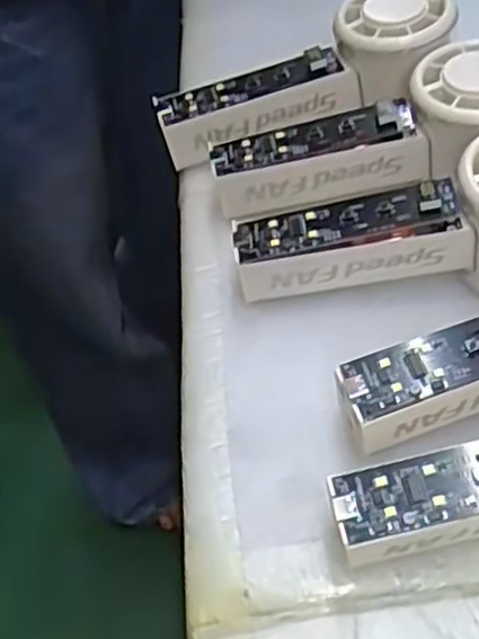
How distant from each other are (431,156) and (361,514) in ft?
0.58

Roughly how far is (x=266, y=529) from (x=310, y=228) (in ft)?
0.40

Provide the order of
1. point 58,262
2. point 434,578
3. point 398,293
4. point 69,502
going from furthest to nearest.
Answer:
point 69,502 > point 58,262 > point 398,293 > point 434,578

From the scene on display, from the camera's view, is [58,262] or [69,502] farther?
[69,502]

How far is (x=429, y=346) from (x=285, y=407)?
6.4 cm

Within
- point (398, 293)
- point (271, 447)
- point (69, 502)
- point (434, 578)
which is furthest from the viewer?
point (69, 502)

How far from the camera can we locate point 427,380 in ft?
0.93

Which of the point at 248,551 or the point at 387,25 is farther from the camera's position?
the point at 387,25

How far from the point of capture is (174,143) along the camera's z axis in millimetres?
395

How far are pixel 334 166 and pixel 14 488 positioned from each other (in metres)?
0.85

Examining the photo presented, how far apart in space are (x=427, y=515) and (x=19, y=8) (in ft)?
1.28

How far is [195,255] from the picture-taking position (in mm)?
373

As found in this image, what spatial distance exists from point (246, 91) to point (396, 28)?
77 millimetres

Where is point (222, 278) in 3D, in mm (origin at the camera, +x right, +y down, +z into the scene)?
(-8, -18, 359)

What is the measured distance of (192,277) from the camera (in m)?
0.37

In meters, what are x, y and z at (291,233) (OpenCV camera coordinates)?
(0.022, -0.035, 0.326)

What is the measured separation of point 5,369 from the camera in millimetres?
1062

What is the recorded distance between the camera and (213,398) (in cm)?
32.6

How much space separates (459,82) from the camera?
1.124 ft

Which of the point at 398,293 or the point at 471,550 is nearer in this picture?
the point at 471,550

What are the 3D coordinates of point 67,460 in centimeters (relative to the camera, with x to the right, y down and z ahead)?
(-22.0, 18.0, 101.9)

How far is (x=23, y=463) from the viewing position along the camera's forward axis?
1.07 meters

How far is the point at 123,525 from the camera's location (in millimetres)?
1036
